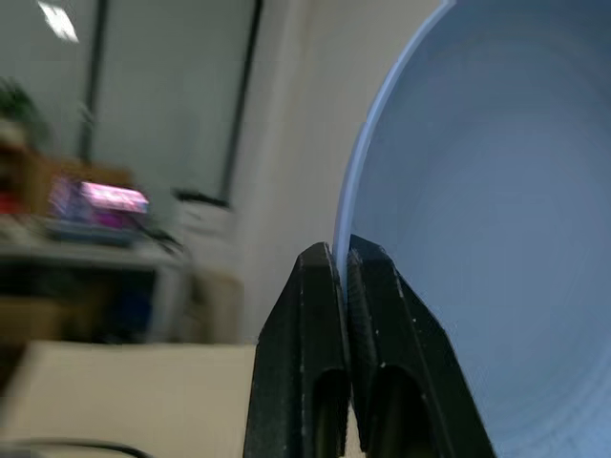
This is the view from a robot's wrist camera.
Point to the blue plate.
(497, 239)
